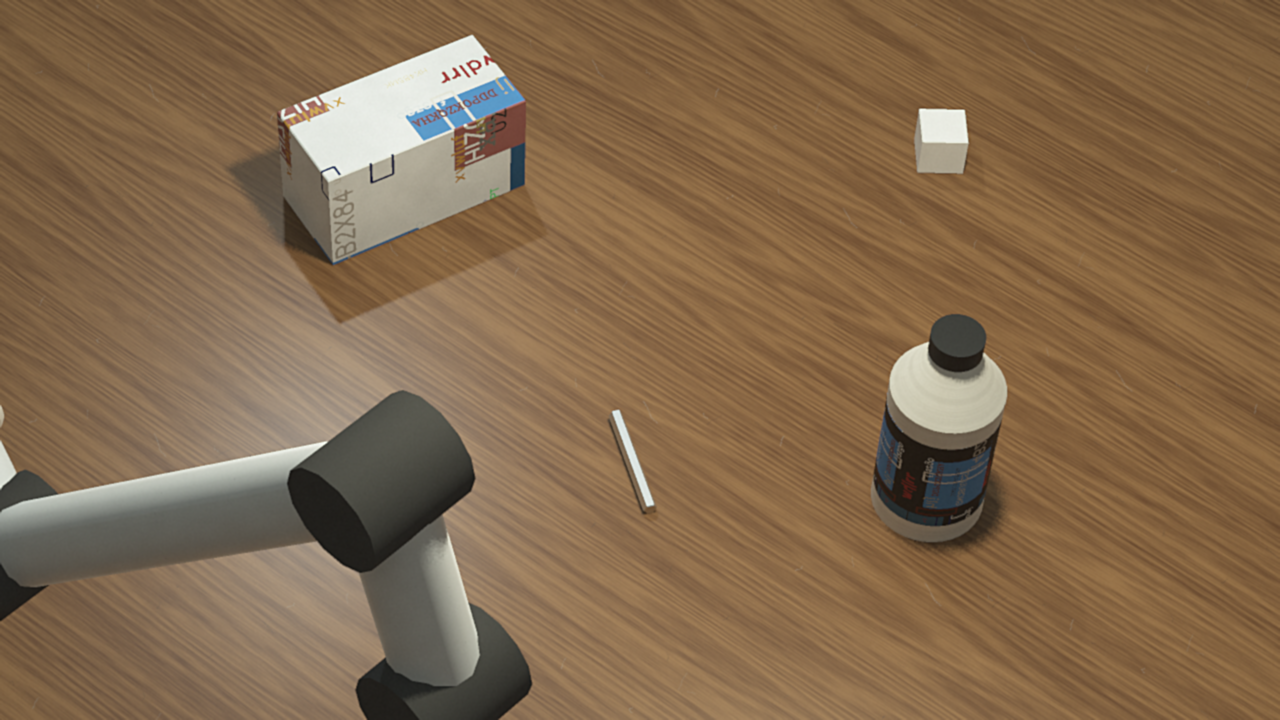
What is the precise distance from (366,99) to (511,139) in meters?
0.092

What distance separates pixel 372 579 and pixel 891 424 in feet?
1.353

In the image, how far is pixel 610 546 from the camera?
5.369ft

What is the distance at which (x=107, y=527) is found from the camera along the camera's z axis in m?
1.367

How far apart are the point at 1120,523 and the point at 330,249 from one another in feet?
1.623

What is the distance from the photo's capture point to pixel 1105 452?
169.4cm

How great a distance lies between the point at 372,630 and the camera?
5.229 feet

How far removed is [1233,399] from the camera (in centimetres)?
172.3

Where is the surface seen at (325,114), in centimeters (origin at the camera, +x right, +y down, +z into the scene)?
(-18.7, -14.6, 173.6)

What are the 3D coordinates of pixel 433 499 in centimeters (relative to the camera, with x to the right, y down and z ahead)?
(-8.9, 6.0, 125.2)

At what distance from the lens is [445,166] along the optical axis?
68.99 inches

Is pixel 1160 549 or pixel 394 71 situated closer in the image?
pixel 1160 549

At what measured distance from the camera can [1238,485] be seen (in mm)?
1682

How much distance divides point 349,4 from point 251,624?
489 mm

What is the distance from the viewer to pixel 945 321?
156.3 centimetres
